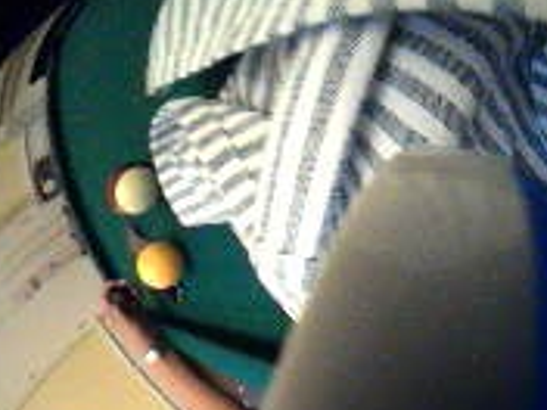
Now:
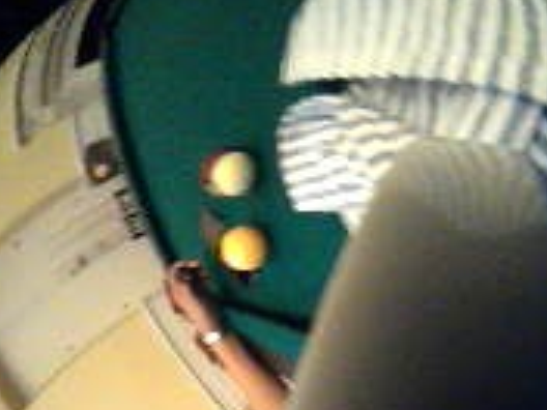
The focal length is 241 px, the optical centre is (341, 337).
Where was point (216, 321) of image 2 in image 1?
[151, 340]
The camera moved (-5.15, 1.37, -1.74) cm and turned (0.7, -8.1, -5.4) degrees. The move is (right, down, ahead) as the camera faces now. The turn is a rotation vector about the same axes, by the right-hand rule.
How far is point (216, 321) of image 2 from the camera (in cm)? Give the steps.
Same point in image 1: (151, 340)
Lens distortion: too large to triangulate
Depth by eye ≈ 44.5 cm
